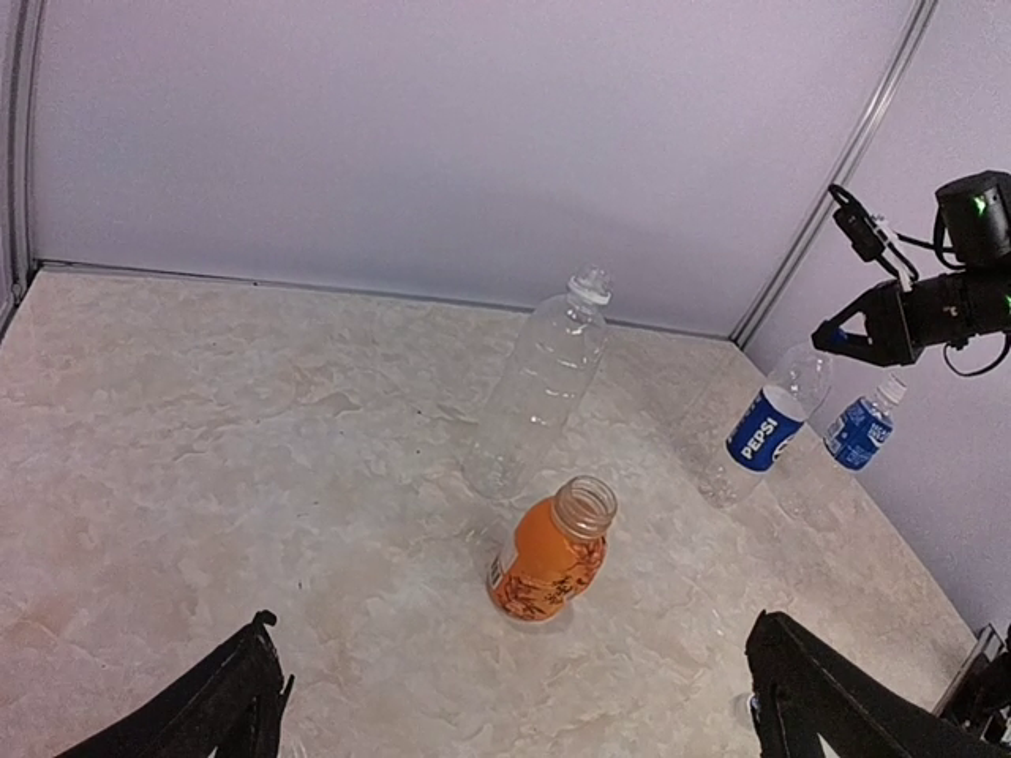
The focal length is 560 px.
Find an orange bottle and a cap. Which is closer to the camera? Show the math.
Orange bottle: pixel (553, 556), depth ≈ 34.1 cm
Cap: pixel (591, 283), depth ≈ 38.5 cm
Depths: 34.1 < 38.5
Answer: orange bottle
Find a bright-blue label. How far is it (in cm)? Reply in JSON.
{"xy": [763, 433], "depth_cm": 50.9}
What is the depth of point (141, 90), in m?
0.416
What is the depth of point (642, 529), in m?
0.508
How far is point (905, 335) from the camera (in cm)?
37.2
